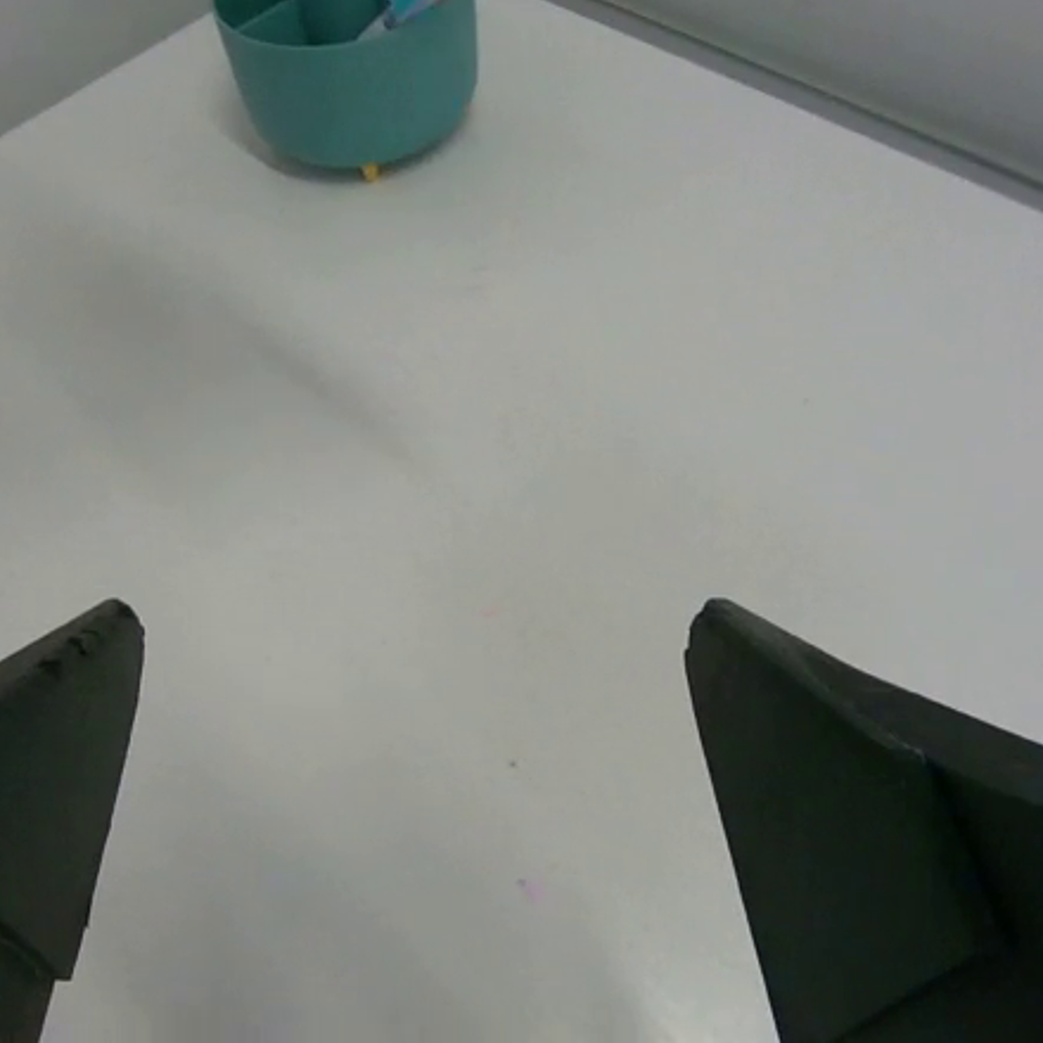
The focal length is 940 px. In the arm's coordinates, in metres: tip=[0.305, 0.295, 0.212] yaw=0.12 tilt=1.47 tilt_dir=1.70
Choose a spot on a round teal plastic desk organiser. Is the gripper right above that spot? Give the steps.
Round teal plastic desk organiser: pixel (337, 100)
Where the gripper would land: (498, 914)
Error right in the image ≈ -0.062 m
Error up in the image ≈ 0.396 m
Image right, in the arm's axes = (cos(yaw), sin(yaw)) = (cos(0.12), sin(0.12)) = (0.993, 0.120)
Image up, in the arm's axes = (-sin(yaw), cos(yaw)) = (-0.120, 0.993)
Move = error right * image right + error up * image up = -0.062 * (0.993, 0.120) + 0.396 * (-0.120, 0.993) = (-0.109, 0.386) m
New position = tip + move = (0.305, 0.295) + (-0.109, 0.386) = (0.196, 0.681) m
Length of the move = sqrt((-0.109)^2 + 0.386^2) = 0.401 m
Lined up (within 0.02 m)? 0.401 >= 0.02, so no
